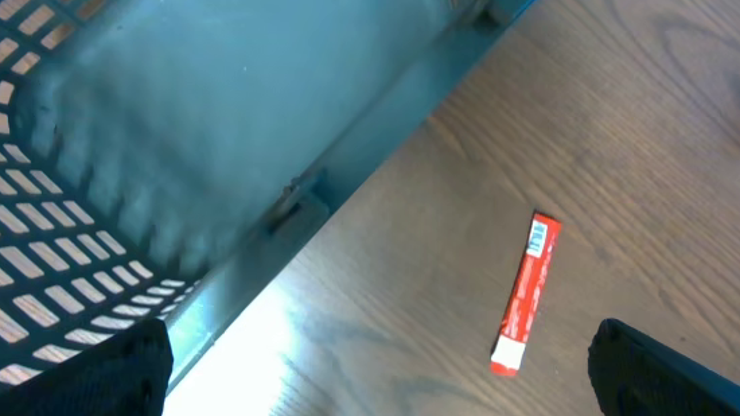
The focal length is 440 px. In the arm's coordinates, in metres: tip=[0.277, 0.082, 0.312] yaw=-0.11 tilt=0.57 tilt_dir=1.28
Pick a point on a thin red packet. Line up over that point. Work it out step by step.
Thin red packet: pixel (529, 283)
Going straight down, the gripper lands at: (336, 258)
Offset right in the image ≈ 0.190 m
Offset up in the image ≈ -0.023 m
Image right, in the arm's axes = (cos(yaw), sin(yaw)) = (cos(-0.11), sin(-0.11)) = (0.994, -0.110)
Image up, in the arm's axes = (-sin(yaw), cos(yaw)) = (0.110, 0.994)
Move = offset right * image right + offset up * image up = 0.190 * (0.994, -0.110) + (-0.023) * (0.110, 0.994) = (0.186, -0.044) m
Target = tip + move = (0.277, 0.082) + (0.186, -0.044) = (0.463, 0.038) m
Length of the move = sqrt(0.186^2 + (-0.044)^2) = 0.191 m
Lined up before the move (within 0.02 m)? 0.191 >= 0.02, so no
